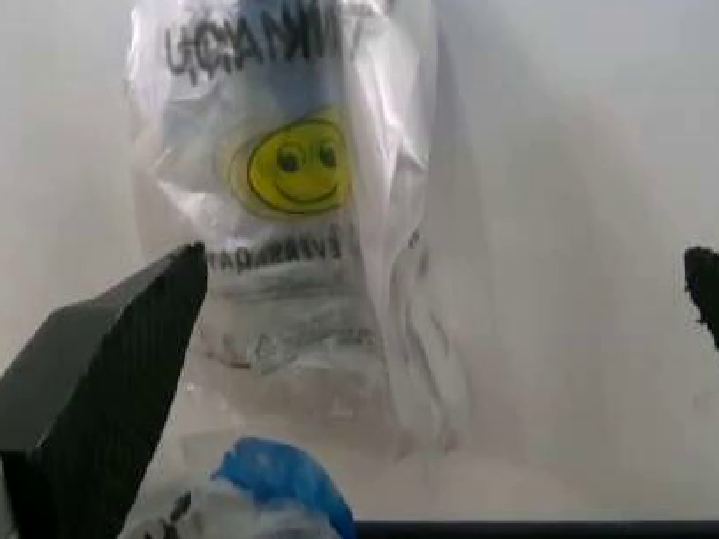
- pixel (396,497) distance from viewpoint: 61.6 centimetres
- pixel (550,136) depth value: 48.4 centimetres
- distance from camera to pixel (198,403): 61.6 centimetres
- pixel (318,82) z distance from camera: 48.1 centimetres
- pixel (396,497) distance from pixel (550,136): 32.3 centimetres
- pixel (516,227) observed depth: 51.1 centimetres
